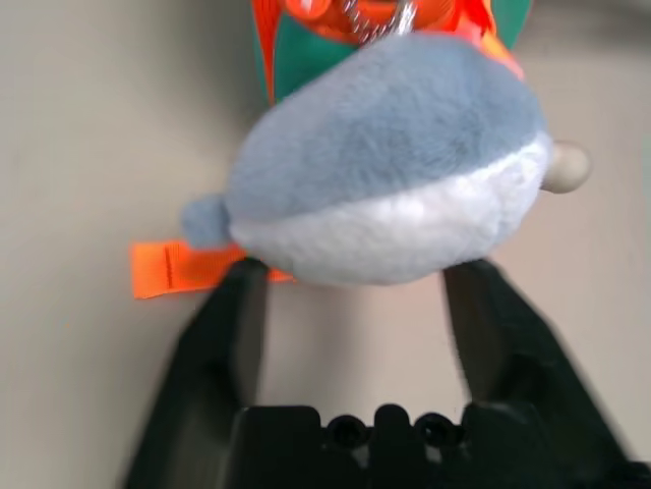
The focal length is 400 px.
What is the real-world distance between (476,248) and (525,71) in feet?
0.842

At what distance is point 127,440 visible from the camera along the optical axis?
161mm

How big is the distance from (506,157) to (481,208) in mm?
12

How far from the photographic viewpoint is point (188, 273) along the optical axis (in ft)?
0.609

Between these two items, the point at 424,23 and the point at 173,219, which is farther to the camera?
the point at 173,219

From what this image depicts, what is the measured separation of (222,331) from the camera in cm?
8.8

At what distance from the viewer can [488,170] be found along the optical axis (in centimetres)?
8.3

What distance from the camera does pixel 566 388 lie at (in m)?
0.071

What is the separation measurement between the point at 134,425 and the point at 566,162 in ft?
0.603

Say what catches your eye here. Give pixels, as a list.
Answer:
- plush [393, 172]

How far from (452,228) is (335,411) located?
0.401 feet

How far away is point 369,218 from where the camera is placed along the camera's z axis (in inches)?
3.33

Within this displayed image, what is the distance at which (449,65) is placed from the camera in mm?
91

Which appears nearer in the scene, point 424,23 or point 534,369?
point 534,369

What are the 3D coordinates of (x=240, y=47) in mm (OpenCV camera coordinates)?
(-54, -125, 249)

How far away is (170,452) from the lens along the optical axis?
0.064m

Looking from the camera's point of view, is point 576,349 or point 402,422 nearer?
point 402,422

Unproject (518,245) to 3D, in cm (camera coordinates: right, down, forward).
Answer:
(10.8, -0.2, 22.7)
